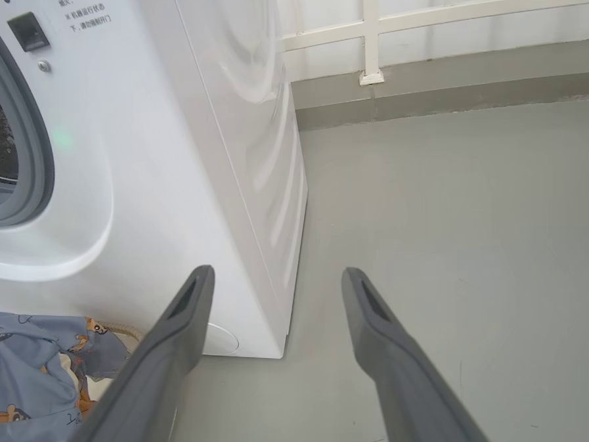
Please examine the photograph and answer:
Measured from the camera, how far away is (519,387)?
1.228 feet

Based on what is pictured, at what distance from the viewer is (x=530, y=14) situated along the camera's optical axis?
2.917 feet

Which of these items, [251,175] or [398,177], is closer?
[251,175]

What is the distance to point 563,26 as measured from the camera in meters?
0.897

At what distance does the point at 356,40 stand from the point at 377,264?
26.86 inches

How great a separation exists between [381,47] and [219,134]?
0.889 meters

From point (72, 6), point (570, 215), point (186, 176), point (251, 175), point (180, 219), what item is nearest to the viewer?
point (72, 6)

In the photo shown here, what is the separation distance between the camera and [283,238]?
1.542ft

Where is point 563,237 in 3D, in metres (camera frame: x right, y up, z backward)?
(0.417, -0.025, -0.516)

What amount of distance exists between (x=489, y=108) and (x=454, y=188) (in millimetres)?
341

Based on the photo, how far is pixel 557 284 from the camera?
460 mm

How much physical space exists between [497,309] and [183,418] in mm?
447

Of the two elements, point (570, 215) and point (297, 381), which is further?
point (570, 215)

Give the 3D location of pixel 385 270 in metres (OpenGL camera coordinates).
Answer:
(0.147, -0.080, -0.533)

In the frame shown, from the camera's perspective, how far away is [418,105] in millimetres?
860

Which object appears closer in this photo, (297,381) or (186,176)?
(186,176)

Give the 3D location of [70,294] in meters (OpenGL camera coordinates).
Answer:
(-0.283, -0.093, -0.377)

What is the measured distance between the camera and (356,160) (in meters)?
0.780

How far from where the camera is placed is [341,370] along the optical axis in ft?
1.388

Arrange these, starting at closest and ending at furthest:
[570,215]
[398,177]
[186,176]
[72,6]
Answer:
[72,6] → [186,176] → [570,215] → [398,177]

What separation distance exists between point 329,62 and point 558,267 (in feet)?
2.533

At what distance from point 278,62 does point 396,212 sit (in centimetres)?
34.6

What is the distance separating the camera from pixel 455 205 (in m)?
0.611
